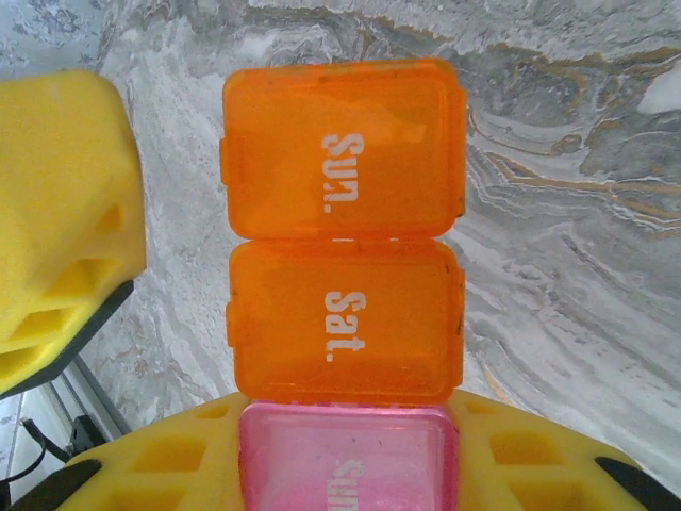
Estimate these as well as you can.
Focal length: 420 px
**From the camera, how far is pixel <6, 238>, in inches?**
2.4

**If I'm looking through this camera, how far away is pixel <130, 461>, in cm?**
6.6

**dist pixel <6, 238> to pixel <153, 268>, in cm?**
29.4

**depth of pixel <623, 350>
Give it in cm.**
12.9

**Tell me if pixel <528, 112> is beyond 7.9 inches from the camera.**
no

